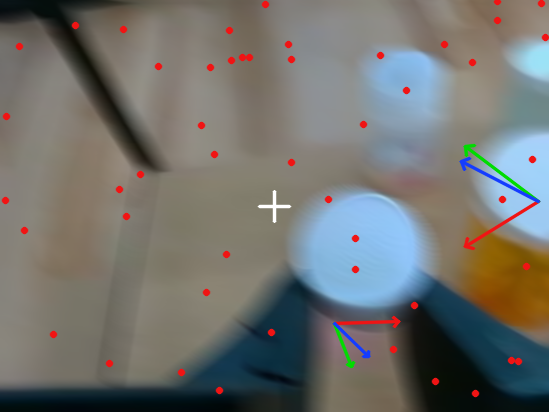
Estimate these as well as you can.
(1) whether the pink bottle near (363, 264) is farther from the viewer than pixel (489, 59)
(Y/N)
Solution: N
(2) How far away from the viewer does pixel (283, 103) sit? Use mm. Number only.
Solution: 333
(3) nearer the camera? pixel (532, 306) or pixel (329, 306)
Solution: pixel (329, 306)
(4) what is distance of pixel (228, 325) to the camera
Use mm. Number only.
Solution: 189
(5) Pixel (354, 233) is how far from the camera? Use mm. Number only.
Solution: 97
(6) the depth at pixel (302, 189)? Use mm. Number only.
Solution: 224
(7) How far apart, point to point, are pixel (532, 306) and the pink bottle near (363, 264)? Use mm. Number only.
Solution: 90
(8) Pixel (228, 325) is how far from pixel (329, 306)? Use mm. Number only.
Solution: 105
